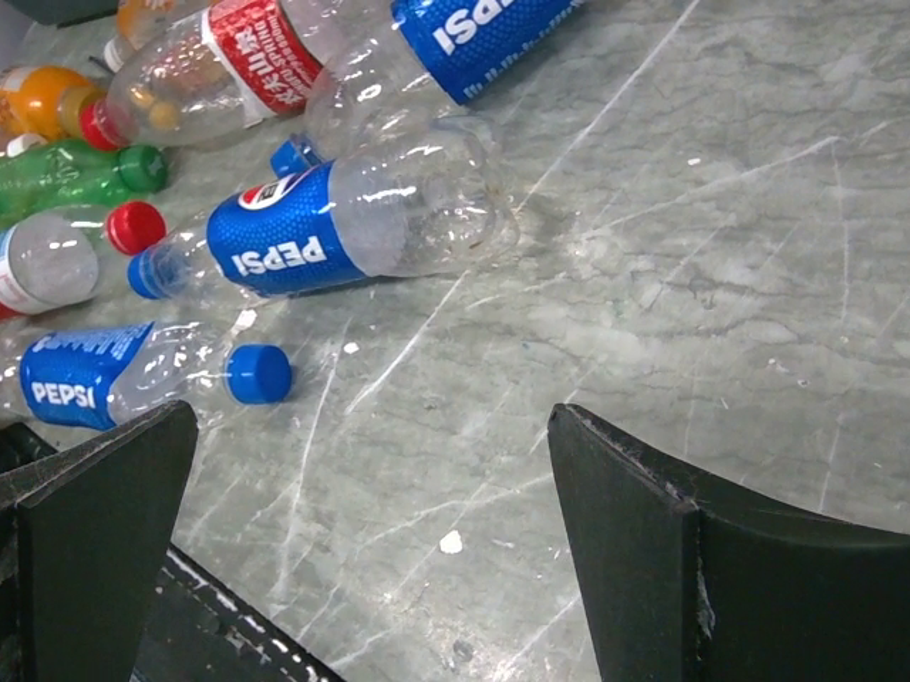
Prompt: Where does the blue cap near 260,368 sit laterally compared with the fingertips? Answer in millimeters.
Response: Roughly 60 mm left.

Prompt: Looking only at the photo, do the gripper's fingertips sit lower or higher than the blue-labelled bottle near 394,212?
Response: The gripper's fingertips are lower in the photo.

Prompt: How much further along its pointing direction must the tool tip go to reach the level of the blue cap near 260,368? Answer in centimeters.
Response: 10.1 cm more.

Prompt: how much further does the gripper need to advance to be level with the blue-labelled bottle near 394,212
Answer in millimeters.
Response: 126 mm along the approach axis.

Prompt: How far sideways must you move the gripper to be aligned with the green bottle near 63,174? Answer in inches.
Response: Something like 8.9 in left.

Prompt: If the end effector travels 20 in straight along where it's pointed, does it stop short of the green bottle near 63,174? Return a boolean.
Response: False

